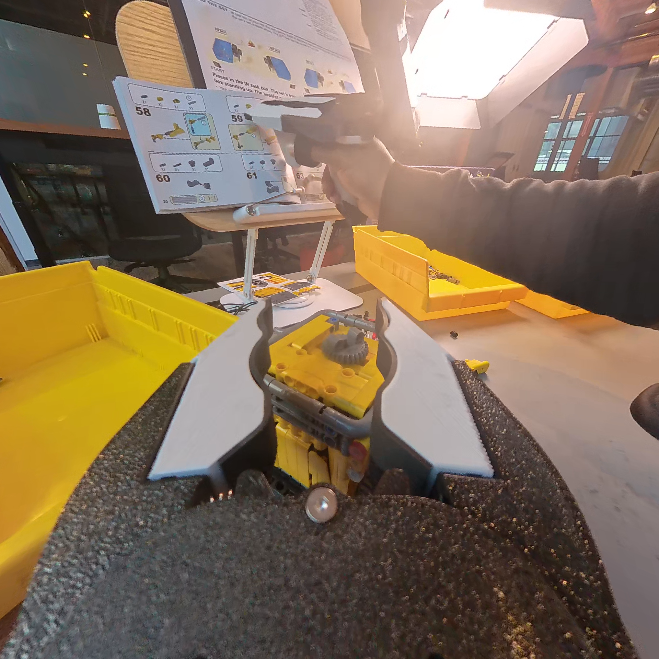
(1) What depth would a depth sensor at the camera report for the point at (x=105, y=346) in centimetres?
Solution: about 36.0 centimetres
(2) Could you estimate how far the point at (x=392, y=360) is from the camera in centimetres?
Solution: about 9.7 centimetres
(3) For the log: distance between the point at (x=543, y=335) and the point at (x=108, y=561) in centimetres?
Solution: about 51.9 centimetres
